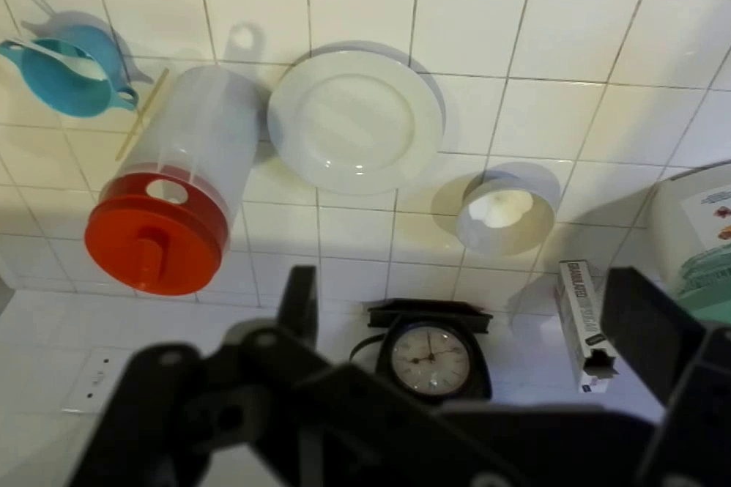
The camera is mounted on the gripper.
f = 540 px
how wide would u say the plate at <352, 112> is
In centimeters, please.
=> 21.1
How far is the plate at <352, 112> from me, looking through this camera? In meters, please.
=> 0.645
